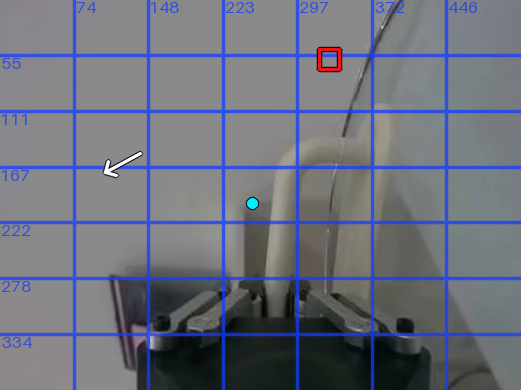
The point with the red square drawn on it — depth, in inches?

20.0 in

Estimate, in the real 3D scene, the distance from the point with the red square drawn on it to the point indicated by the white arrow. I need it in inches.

15.8 in

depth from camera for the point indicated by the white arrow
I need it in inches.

24.4 in

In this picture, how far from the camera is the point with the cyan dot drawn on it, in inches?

26.1 in

